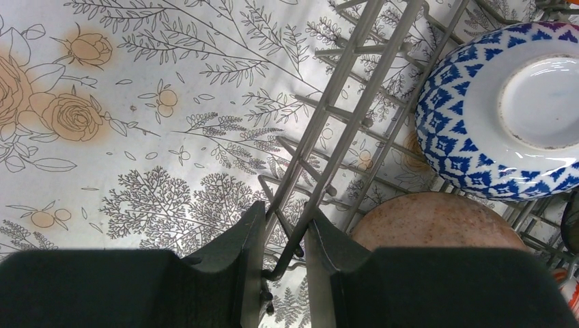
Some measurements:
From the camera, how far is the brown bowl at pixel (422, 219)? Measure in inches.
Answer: 7 inches.
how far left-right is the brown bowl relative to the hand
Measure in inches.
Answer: Right 3 inches.
